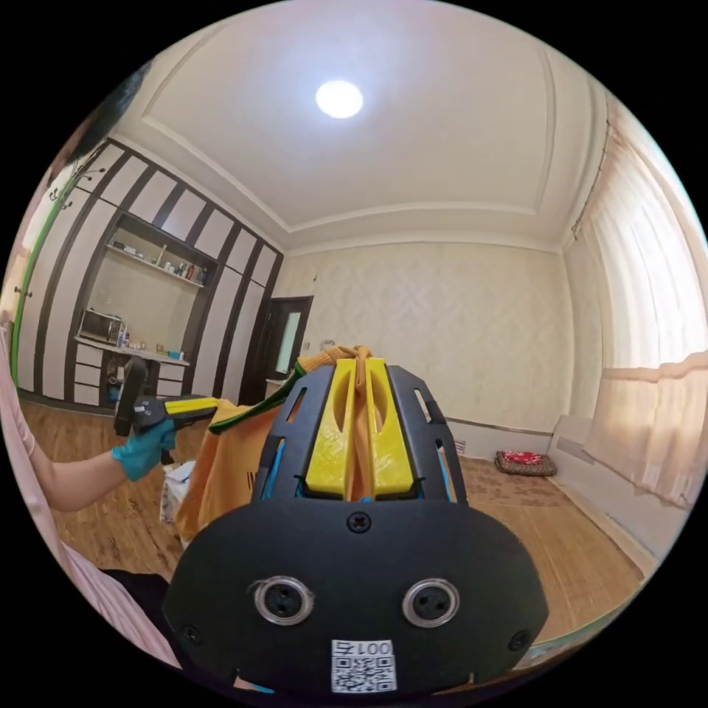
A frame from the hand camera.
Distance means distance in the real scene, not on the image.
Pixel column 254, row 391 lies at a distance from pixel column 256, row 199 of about three hundred twenty-nine centimetres.
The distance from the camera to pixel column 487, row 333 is two hundred twenty-nine centimetres.
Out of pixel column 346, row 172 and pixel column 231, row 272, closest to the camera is pixel column 346, row 172.
